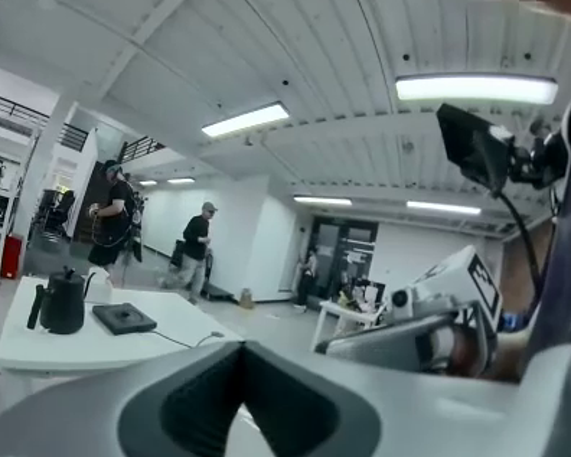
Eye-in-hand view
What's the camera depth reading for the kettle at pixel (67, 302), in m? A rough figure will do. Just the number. 0.4
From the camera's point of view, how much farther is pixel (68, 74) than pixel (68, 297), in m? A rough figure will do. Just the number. 1.3
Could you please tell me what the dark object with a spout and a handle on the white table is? A kettle.
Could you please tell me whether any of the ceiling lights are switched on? Yes, they are on.
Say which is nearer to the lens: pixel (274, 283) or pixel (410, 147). pixel (410, 147)
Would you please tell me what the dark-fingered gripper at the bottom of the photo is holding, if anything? Nothing.
